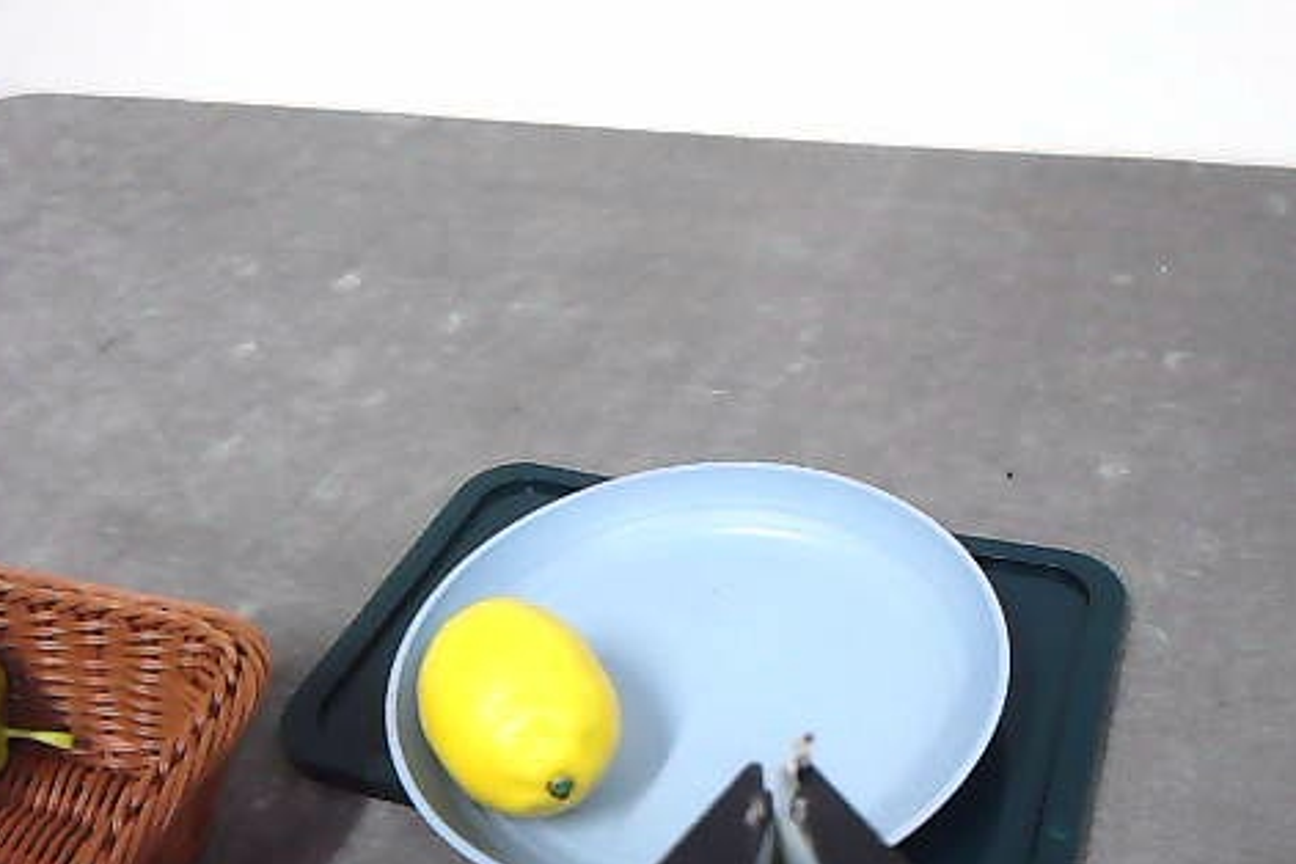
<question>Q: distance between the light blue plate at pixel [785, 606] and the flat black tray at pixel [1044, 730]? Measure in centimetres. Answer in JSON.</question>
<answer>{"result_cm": 10.0}</answer>
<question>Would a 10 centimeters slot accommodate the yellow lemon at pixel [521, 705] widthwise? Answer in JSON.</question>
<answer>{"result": true}</answer>
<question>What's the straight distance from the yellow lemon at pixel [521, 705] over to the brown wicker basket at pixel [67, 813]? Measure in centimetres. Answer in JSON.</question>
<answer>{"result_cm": 16.8}</answer>
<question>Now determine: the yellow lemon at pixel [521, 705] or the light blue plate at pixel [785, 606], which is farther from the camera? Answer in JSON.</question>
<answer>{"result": "light blue plate"}</answer>
